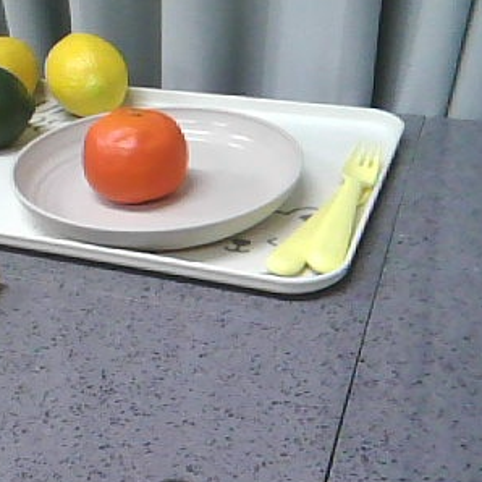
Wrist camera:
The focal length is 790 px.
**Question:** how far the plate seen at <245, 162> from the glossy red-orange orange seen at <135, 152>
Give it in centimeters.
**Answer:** That's roughly 10.9 cm.

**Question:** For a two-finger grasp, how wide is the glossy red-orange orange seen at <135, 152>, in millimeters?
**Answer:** Around 70 mm, I'd say.

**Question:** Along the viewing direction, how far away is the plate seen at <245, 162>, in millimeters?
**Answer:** Approximately 582 mm.

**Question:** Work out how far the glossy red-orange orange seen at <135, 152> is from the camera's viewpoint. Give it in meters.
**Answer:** Somewhere near 0.507 m.

